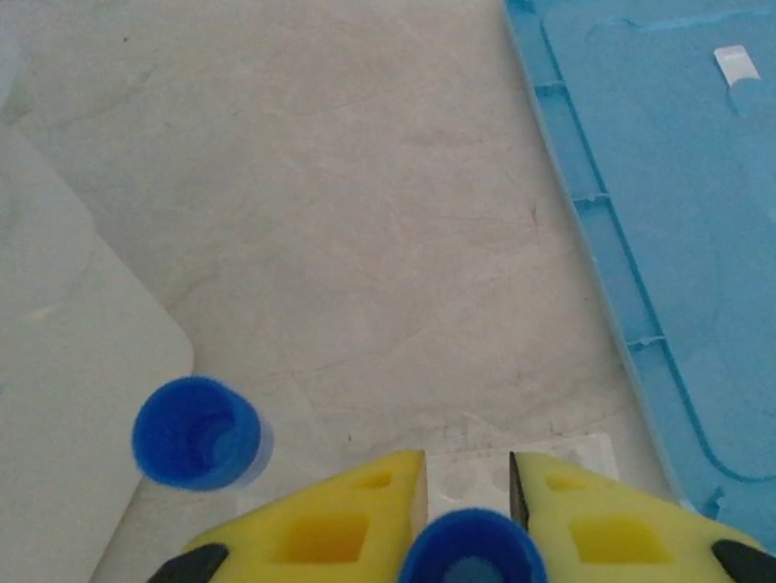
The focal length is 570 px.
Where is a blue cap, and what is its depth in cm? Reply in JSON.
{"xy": [473, 563], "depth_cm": 6.2}
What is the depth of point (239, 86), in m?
0.322
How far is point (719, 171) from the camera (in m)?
0.292
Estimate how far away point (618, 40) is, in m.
0.332
